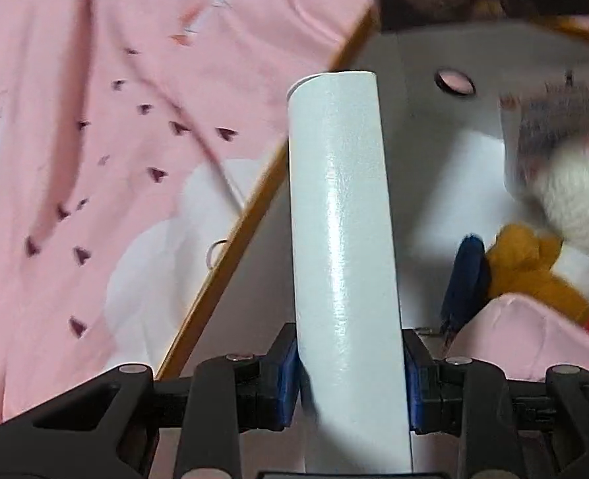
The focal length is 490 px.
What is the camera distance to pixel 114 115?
37.0 centimetres

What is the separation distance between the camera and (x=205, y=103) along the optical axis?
1.095 ft

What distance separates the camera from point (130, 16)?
0.448m

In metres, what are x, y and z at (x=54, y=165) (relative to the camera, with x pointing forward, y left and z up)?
(0.365, 0.197, 0.058)

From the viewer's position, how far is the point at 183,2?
14.33 inches

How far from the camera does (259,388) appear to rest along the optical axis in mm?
109

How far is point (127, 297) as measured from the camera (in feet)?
0.971

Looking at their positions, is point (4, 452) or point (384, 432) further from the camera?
point (384, 432)

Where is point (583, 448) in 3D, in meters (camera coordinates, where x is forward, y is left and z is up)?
(0.060, -0.042, -0.032)

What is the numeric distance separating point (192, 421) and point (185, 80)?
0.315 metres

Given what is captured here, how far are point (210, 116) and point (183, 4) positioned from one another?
11.8 cm

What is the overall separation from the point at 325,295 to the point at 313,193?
0.028 m

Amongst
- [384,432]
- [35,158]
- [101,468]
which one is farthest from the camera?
[35,158]

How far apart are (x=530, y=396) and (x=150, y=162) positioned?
1.001 feet

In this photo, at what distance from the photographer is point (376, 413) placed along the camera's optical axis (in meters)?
0.116

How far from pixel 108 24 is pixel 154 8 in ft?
0.218

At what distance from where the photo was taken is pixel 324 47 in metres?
0.289

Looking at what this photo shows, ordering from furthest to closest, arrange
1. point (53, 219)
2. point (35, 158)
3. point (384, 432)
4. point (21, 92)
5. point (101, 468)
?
point (21, 92) → point (35, 158) → point (53, 219) → point (384, 432) → point (101, 468)

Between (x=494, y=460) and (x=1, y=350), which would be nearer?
(x=494, y=460)

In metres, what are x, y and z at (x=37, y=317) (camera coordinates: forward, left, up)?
(0.305, 0.178, -0.054)

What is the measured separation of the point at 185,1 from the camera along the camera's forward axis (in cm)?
36.3

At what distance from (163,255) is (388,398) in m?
0.214

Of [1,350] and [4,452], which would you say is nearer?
[4,452]
